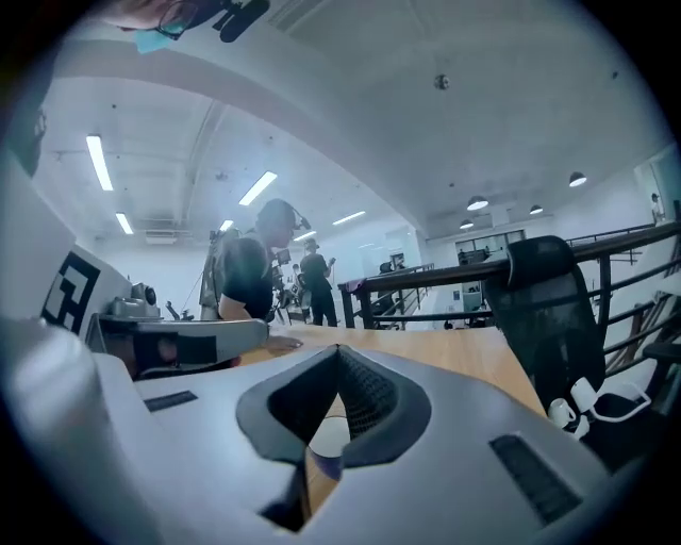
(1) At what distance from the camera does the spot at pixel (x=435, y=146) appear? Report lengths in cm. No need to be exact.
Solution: That's 219 cm.
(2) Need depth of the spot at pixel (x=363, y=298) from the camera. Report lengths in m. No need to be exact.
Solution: Its depth is about 0.99 m.
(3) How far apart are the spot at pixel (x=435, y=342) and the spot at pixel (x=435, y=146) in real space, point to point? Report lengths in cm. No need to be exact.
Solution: approx 327 cm
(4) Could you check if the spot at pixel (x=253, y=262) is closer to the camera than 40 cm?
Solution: no
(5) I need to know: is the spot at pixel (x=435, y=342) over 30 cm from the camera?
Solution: yes
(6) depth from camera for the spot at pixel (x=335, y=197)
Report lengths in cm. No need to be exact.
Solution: It's about 477 cm away.
